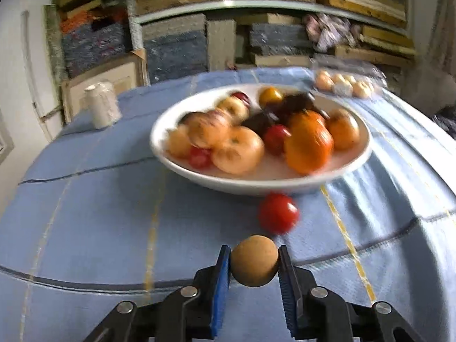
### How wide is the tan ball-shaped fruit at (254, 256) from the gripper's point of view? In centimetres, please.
approximately 2.4 cm

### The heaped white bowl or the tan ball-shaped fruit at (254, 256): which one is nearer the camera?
the tan ball-shaped fruit

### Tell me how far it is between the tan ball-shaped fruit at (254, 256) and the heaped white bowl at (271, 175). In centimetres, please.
approximately 10.8 cm

